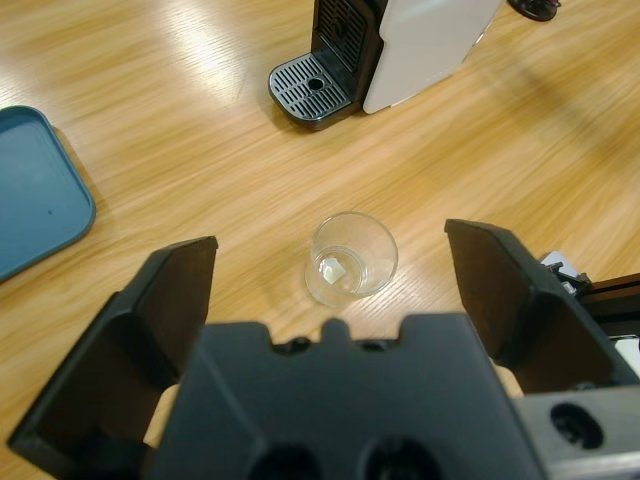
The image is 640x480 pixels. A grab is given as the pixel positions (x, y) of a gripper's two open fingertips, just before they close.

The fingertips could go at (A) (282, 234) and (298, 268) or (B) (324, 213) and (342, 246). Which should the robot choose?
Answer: B

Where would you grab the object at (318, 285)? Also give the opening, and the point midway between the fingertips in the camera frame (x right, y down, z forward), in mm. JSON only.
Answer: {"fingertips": [[315, 225], [388, 291]], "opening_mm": 90, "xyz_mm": [23, -1, 270]}

